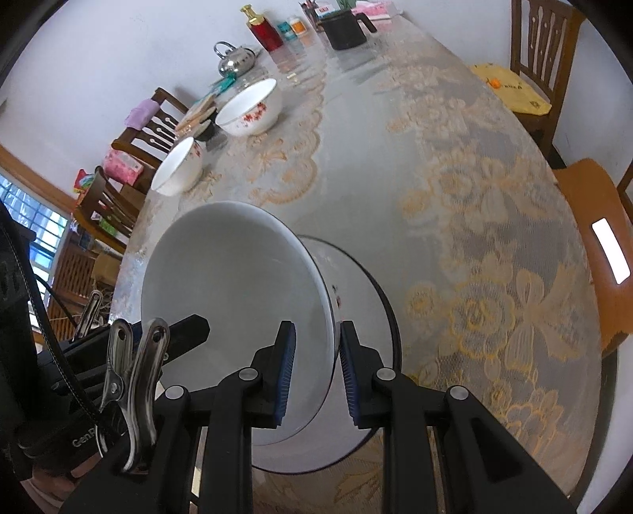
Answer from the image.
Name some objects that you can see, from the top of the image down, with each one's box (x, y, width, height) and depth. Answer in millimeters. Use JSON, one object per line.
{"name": "wooden chair", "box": [111, 88, 77, 105], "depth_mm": 890}
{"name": "purple cloth", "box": [124, 99, 36, 31], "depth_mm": 748}
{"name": "white plate", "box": [252, 236, 148, 237], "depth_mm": 119}

